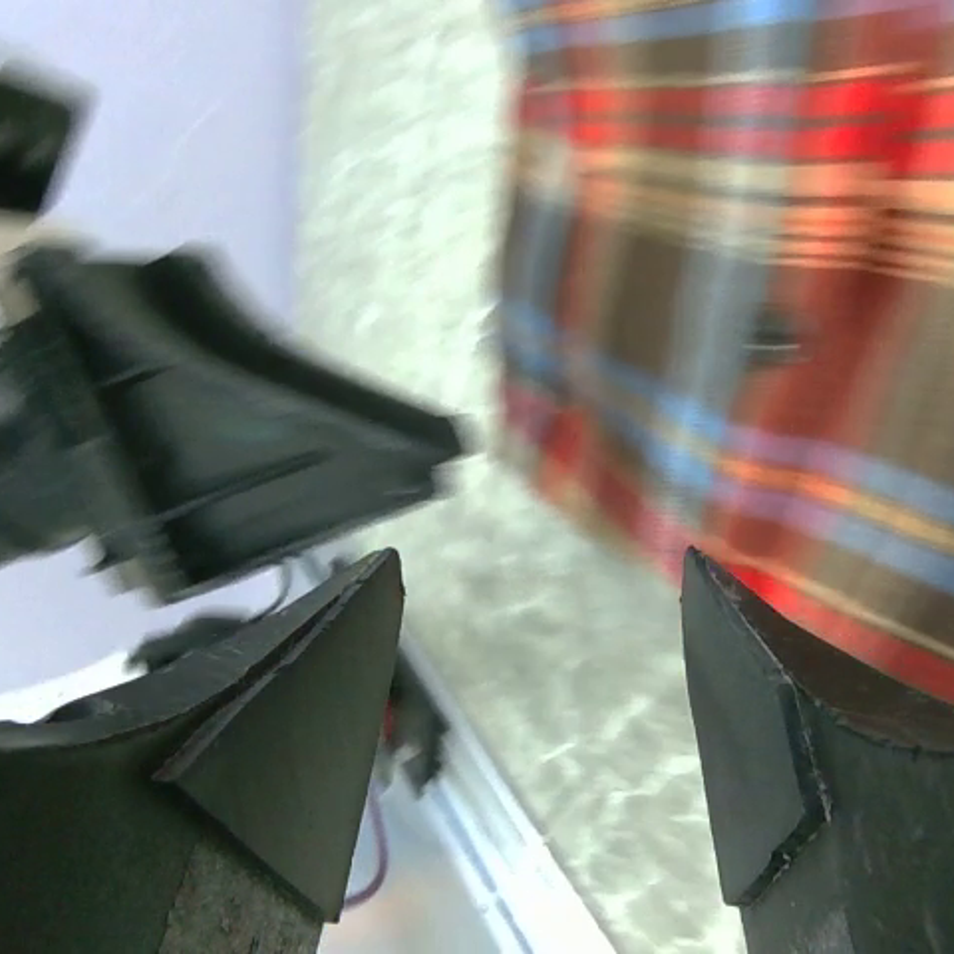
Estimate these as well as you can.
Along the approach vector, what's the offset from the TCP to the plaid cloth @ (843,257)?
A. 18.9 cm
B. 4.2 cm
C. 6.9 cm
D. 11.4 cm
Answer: C
